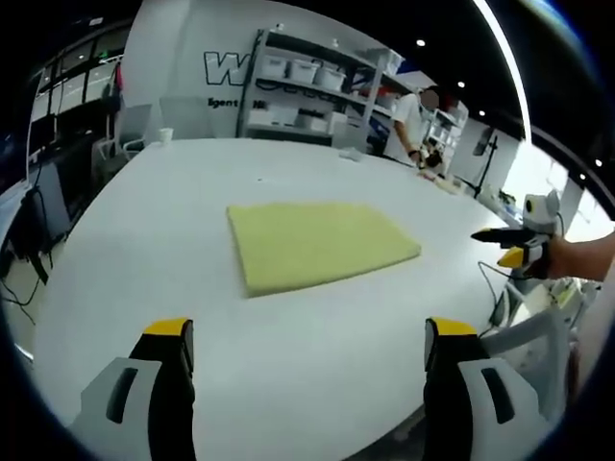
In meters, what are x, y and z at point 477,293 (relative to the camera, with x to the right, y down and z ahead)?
(0.376, 0.143, 0.333)

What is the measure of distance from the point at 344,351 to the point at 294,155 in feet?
2.668

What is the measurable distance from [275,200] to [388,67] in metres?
2.939

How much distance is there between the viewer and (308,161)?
0.807m

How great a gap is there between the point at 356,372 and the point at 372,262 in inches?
7.83

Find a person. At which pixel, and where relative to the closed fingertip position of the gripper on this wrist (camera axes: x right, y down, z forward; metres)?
[407, 120], offset (0.812, -0.972, 1.274)

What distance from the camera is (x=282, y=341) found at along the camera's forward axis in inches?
7.91

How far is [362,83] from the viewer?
247.5 cm

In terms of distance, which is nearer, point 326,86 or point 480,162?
point 326,86

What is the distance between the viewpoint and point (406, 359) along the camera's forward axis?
0.201 metres

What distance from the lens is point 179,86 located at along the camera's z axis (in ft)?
5.168

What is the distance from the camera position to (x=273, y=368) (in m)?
0.172

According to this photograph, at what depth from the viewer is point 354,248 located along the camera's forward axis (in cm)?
36.8

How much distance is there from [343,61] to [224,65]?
1560 mm

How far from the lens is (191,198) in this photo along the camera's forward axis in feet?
1.289

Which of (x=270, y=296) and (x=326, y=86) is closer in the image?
(x=270, y=296)

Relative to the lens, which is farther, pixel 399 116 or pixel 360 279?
pixel 399 116

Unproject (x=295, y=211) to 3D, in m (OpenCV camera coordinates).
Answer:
(-0.034, -0.039, 0.429)
